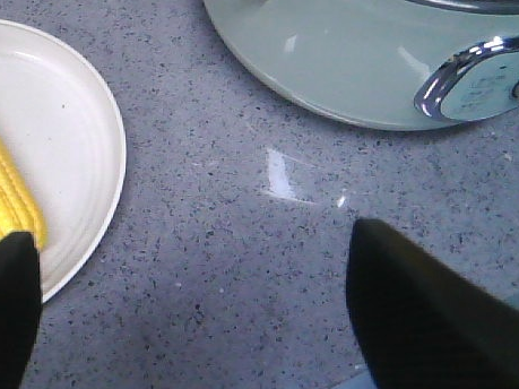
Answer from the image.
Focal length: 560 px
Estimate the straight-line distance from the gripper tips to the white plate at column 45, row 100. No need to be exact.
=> 26 centimetres
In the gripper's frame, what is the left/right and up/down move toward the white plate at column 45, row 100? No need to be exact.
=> left by 9 centimetres and down by 5 centimetres
